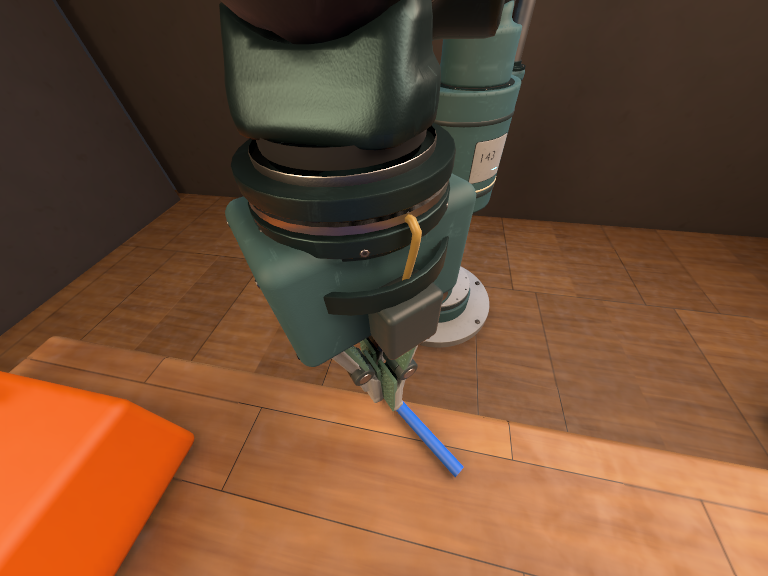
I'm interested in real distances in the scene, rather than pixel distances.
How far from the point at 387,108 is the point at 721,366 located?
1.822 metres

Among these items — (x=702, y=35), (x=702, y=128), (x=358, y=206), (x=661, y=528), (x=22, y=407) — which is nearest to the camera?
(x=358, y=206)

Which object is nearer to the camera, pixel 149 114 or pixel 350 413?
pixel 350 413

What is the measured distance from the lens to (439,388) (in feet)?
3.708

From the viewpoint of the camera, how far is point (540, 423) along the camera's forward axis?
1027mm

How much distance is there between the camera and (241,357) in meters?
1.262

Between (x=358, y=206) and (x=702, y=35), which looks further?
(x=702, y=35)

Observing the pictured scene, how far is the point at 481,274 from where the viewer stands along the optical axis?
1.565m

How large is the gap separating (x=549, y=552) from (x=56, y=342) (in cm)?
80.6

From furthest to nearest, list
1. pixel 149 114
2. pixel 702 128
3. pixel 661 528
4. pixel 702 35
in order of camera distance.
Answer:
pixel 149 114 → pixel 702 128 → pixel 702 35 → pixel 661 528

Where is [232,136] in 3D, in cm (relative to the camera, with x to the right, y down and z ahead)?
(-105.1, -105.1, 188.9)

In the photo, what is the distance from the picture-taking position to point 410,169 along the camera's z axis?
9.3cm

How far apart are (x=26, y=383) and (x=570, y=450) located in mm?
625

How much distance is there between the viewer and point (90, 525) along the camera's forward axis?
0.252 m

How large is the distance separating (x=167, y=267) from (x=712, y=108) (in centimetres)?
305.3

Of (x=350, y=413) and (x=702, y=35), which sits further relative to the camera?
(x=702, y=35)

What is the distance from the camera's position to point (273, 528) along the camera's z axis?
1.005 ft

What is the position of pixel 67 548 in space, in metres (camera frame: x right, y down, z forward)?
(-0.275, 0.227, 0.237)

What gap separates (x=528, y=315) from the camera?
1.361 m

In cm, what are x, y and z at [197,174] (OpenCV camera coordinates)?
(-149.3, -90.9, 218.0)

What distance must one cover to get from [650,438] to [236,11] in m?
1.483

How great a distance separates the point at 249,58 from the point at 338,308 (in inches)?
3.45

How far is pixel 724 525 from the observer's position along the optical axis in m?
0.294
